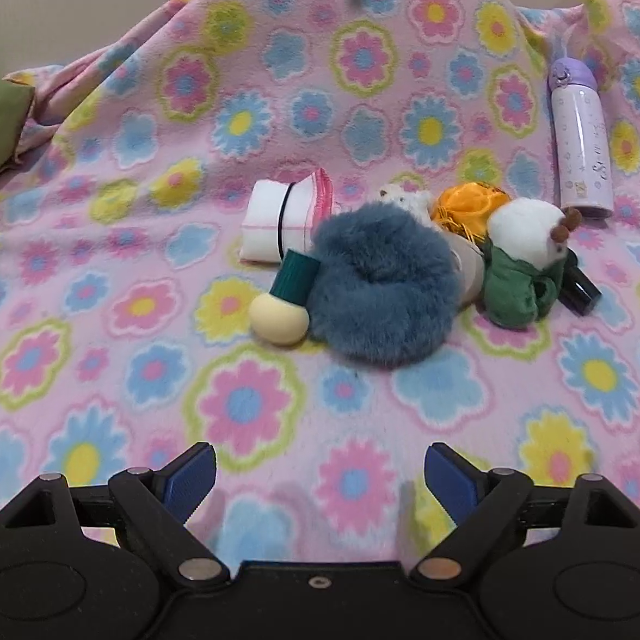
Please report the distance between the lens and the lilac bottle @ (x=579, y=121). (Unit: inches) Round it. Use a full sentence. The lilac bottle @ (x=579, y=121) is at a depth of 13 in.
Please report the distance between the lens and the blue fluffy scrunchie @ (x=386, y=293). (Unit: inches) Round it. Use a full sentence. The blue fluffy scrunchie @ (x=386, y=293) is at a depth of 9 in.
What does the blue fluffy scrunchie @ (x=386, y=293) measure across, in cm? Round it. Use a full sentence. The blue fluffy scrunchie @ (x=386, y=293) has a width of 9 cm.
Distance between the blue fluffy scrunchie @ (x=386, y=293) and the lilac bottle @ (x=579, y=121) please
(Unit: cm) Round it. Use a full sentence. The estimated distance from the lilac bottle @ (x=579, y=121) to the blue fluffy scrunchie @ (x=386, y=293) is 34 cm.
